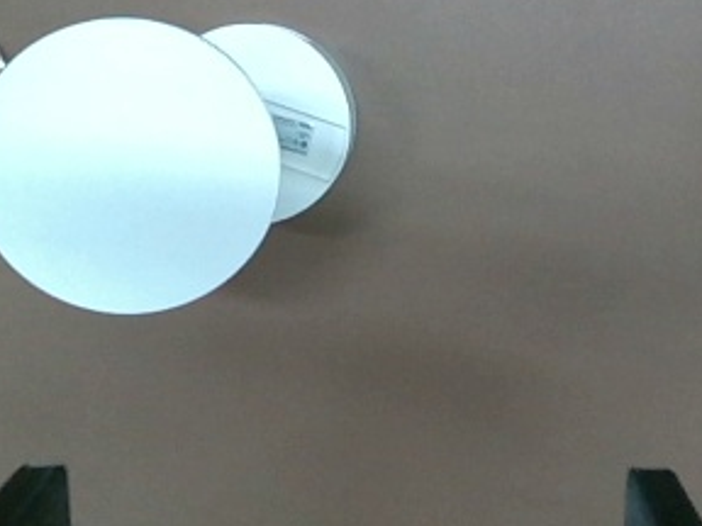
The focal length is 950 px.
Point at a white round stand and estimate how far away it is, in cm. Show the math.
Location: (301, 86)
Edge pixels: (262, 24), (325, 193)
Size in pixels = √((325 - 262)² + (193 - 24)²) = 180 px
Real size ≈ 10.4 cm
Distance from the camera = focal length × real size / size in pixels = 950 × 10.4 / 180 = 54.9 cm
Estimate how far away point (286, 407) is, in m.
0.597
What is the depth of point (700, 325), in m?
0.585
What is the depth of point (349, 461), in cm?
60.0
